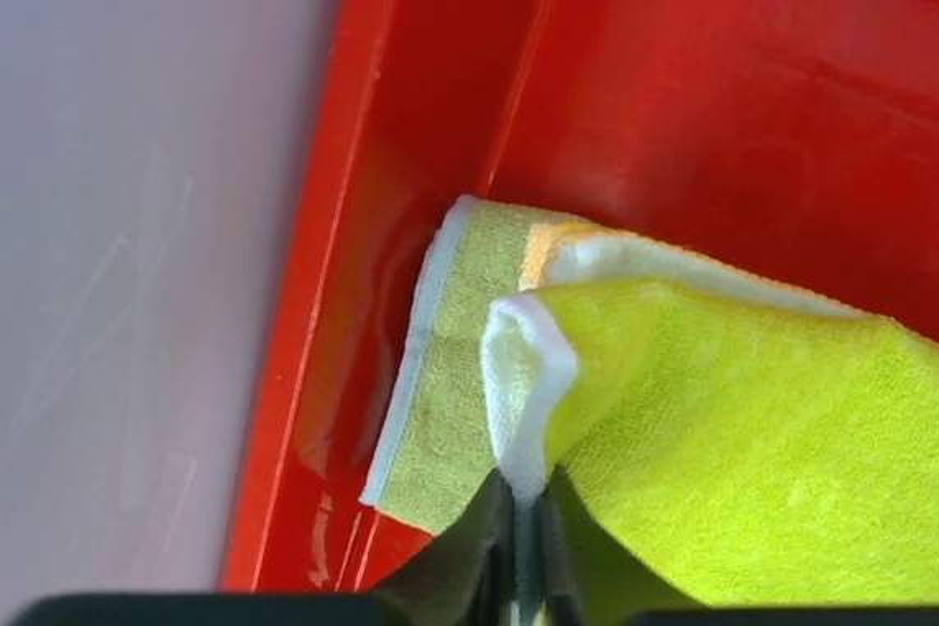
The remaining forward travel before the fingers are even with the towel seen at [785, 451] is 0.009 m.
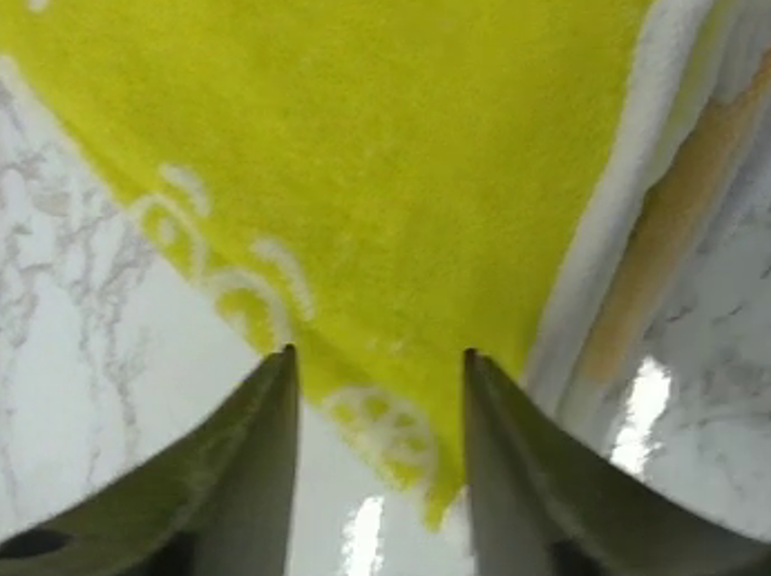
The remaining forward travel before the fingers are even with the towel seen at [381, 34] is 0.058 m.
